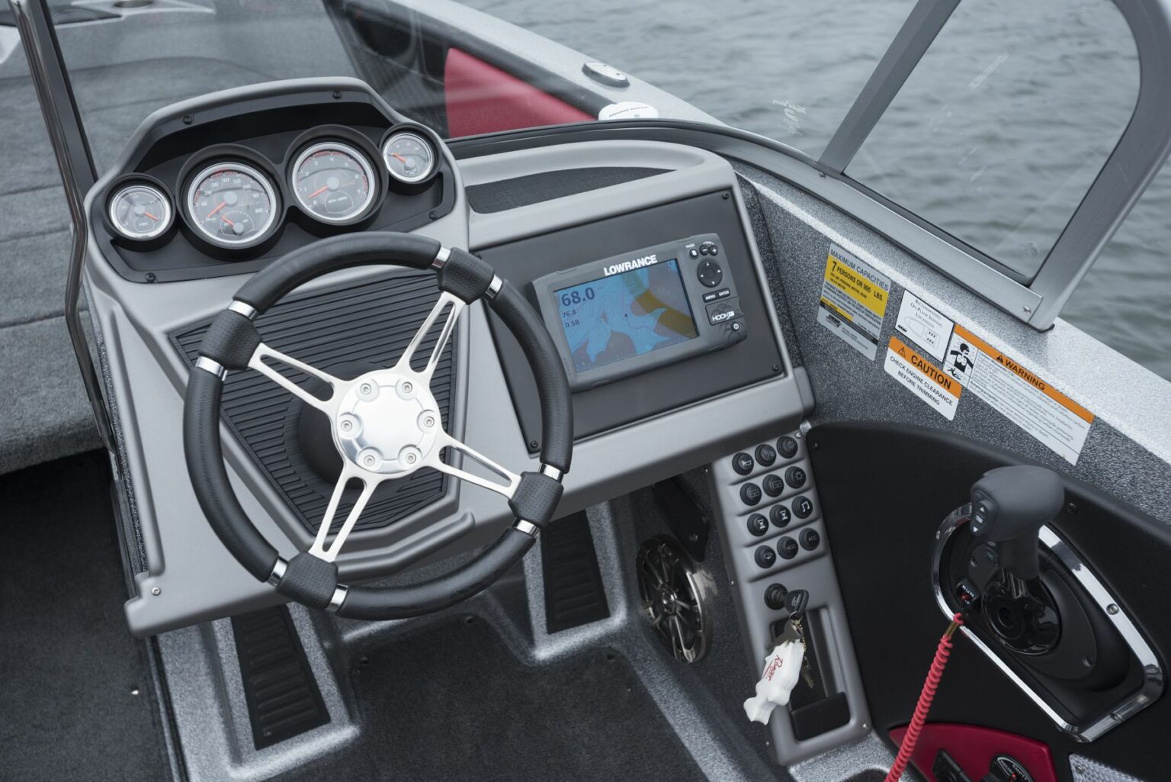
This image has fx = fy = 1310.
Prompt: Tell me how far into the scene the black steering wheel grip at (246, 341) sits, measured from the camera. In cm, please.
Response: 112.6 cm, roughly.

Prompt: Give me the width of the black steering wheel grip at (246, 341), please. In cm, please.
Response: It's about 33.9 cm across.

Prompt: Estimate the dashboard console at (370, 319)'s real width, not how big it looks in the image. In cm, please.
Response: I'd put it at 68.8 cm.

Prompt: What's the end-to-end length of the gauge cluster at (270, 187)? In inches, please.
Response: About 13.7 in, I think.

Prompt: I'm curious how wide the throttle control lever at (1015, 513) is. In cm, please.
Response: Somewhere near 9.7 cm.

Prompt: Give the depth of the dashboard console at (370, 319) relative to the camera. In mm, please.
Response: The camera is 1337 mm from the dashboard console at (370, 319).

